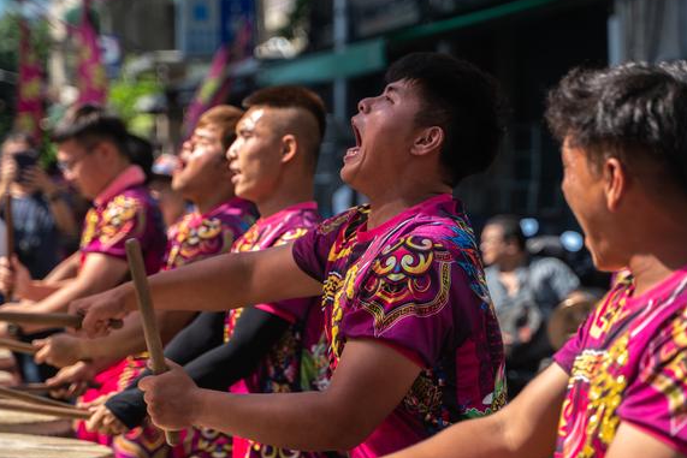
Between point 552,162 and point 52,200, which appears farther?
point 552,162

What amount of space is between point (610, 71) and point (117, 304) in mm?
1992

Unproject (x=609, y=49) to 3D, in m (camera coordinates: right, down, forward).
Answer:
(2.89, -1.95, 15.21)

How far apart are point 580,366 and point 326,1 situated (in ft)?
68.0

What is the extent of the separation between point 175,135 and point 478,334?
92.4 ft

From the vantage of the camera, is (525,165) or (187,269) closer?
(187,269)

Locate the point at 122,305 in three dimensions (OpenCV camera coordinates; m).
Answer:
(-0.61, 0.21, 3.87)

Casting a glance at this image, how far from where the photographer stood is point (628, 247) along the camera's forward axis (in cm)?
220

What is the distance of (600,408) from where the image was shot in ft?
7.12

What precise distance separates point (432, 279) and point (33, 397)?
95.4 inches

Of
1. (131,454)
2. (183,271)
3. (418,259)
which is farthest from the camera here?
(131,454)

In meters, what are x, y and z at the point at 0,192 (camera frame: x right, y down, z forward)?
(-2.51, -0.26, 10.25)

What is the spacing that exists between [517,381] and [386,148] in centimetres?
633

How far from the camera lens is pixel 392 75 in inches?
132

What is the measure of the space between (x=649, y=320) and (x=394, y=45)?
53.8ft

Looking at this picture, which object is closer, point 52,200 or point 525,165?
point 52,200

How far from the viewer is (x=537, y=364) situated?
375 inches

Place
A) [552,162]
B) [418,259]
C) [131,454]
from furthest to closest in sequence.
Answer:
1. [552,162]
2. [131,454]
3. [418,259]

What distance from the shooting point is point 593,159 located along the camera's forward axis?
2.20 m

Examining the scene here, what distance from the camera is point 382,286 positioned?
9.42 ft

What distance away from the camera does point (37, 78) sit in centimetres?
1831

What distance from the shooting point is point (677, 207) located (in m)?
2.16

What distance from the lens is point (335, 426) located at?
2.71 m
